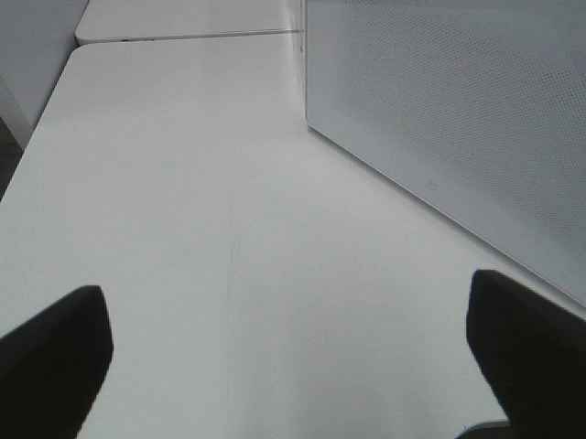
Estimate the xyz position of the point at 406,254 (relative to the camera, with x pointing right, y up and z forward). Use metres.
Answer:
(0.109, -0.052, 0.426)

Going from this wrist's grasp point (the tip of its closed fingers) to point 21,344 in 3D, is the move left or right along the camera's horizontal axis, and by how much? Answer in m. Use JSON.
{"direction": "left", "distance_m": 0.052}

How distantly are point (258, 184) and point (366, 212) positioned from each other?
12.2 centimetres

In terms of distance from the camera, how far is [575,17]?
0.27 metres

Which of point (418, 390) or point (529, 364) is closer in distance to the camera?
point (529, 364)

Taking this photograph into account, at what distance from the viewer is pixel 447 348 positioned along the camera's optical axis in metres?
0.36

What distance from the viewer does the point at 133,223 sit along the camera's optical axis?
469 millimetres

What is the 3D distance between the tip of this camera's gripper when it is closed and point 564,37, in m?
0.26

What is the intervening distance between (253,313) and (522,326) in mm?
317

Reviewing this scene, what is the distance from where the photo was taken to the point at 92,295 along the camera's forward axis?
112mm

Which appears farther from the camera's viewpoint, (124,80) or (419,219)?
(124,80)

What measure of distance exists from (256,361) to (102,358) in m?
0.27

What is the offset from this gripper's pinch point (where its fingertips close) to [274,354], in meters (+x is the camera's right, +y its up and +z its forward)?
(-0.014, -0.095, 0.249)

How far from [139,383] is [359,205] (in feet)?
0.85

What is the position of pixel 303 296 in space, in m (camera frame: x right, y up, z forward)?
(0.011, -0.087, 0.403)

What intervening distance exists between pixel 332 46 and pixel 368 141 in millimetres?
103

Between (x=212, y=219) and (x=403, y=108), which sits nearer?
(x=403, y=108)

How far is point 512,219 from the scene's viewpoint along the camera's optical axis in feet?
1.28

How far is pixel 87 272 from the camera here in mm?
433

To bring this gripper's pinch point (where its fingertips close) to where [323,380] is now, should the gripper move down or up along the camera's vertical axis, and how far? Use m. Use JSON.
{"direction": "down", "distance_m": 0.110}

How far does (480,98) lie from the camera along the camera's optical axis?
347 mm

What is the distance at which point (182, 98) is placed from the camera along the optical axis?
608mm

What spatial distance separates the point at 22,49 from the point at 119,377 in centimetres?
43.7

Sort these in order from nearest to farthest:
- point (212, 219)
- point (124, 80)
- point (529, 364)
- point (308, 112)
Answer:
point (529, 364)
point (212, 219)
point (308, 112)
point (124, 80)

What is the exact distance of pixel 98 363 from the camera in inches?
4.47

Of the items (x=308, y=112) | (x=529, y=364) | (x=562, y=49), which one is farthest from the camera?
(x=308, y=112)

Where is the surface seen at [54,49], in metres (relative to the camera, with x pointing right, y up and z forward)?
(-0.343, 0.217, 0.661)
